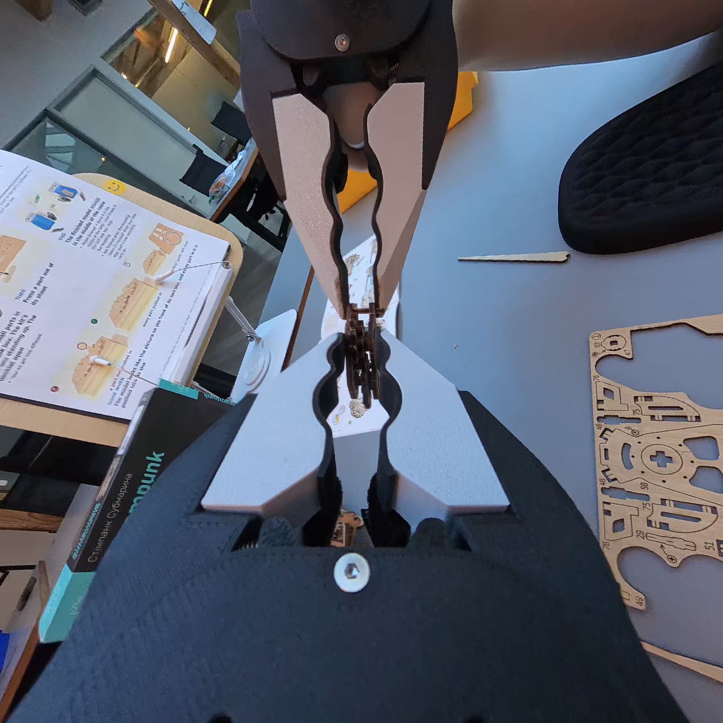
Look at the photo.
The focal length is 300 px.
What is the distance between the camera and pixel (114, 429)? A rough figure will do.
That's 0.35 metres.
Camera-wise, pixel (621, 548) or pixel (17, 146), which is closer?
Pixel (621, 548) is the nearer one.
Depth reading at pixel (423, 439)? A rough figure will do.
It's about 0.08 metres away.
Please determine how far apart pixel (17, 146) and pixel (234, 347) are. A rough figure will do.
Roughly 3.23 metres.
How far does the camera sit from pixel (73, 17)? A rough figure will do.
3.71 metres from the camera.
